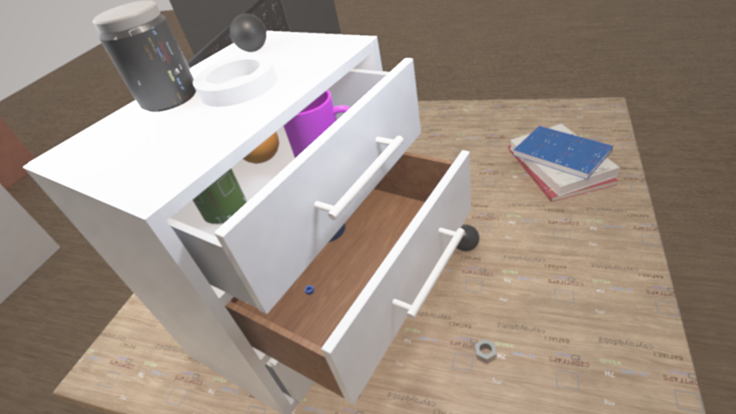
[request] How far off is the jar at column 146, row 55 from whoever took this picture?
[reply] 535 millimetres.
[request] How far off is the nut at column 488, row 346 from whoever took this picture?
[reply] 717 millimetres.
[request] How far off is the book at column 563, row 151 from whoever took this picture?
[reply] 990 millimetres.
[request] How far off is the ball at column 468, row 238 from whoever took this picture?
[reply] 855 millimetres.
